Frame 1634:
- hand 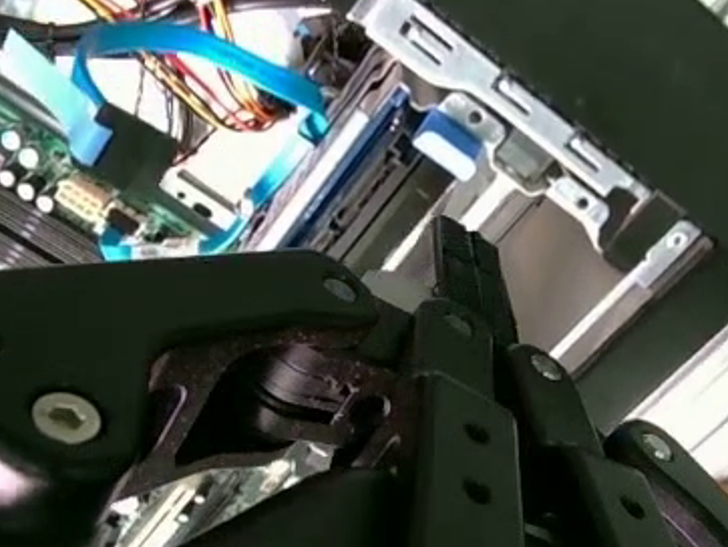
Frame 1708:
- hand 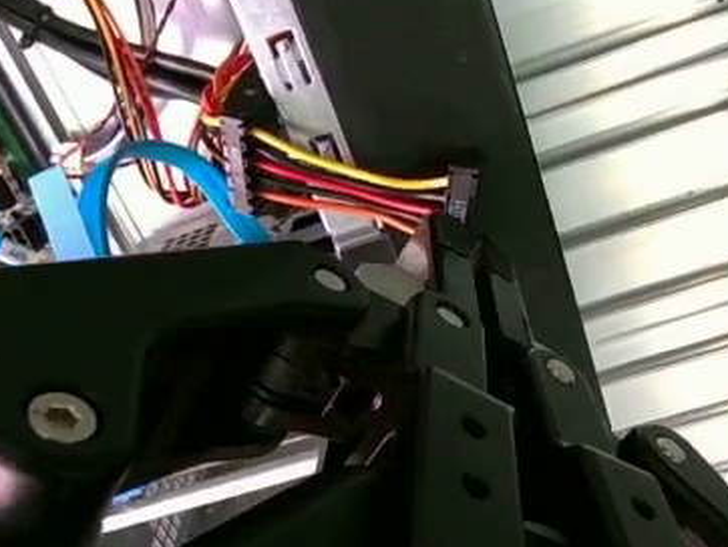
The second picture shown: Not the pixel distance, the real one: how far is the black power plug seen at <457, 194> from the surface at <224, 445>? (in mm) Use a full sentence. Going straight from the black power plug seen at <457, 194> to the surface at <224, 445> covers 71 mm.
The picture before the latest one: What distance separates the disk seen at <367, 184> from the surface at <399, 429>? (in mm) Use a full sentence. The distance from the disk seen at <367, 184> to the surface at <399, 429> is 117 mm.
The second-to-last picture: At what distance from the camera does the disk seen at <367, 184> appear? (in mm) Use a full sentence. Along the camera's viewing axis, the disk seen at <367, 184> is 208 mm out.
